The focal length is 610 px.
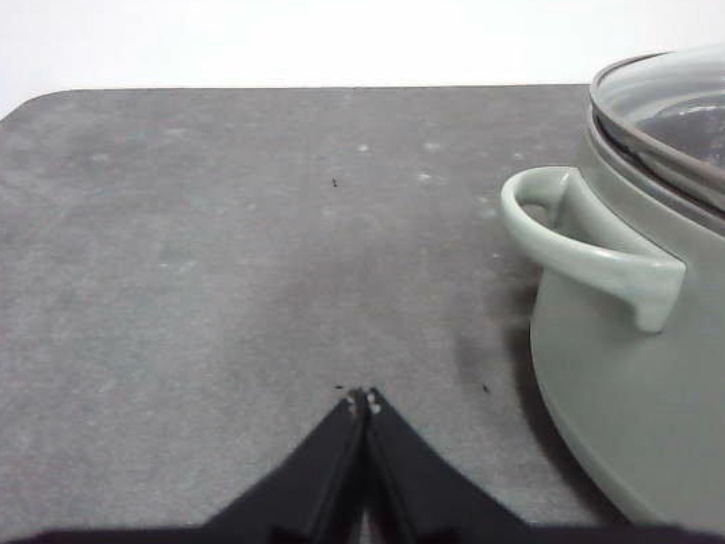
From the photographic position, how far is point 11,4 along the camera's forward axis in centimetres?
68.3

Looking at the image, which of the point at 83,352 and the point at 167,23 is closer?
the point at 83,352

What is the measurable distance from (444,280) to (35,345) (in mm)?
238

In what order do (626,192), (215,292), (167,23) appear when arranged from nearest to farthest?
(626,192) < (215,292) < (167,23)

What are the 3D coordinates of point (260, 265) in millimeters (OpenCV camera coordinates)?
(-67, -4, 405)

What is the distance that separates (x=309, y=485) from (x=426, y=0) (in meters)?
0.709

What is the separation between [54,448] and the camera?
0.897 ft

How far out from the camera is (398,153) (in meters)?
0.572

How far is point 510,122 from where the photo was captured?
0.645 metres

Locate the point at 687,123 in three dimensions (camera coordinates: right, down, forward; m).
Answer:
(0.148, -0.067, 0.283)

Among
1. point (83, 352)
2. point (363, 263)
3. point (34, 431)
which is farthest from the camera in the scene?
point (363, 263)

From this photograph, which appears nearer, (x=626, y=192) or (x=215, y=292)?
(x=626, y=192)

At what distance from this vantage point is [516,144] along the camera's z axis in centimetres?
59.2

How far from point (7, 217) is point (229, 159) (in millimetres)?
185

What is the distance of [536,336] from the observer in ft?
0.922

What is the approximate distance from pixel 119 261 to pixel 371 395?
0.321 metres

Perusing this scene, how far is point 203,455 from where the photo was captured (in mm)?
271

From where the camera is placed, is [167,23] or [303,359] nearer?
[303,359]

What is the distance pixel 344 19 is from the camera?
2.339 feet

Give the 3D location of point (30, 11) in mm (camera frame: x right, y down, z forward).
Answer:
(-366, -288, 687)

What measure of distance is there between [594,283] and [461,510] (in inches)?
4.69

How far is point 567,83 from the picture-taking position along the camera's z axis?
0.764 metres

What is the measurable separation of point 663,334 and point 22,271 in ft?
1.230
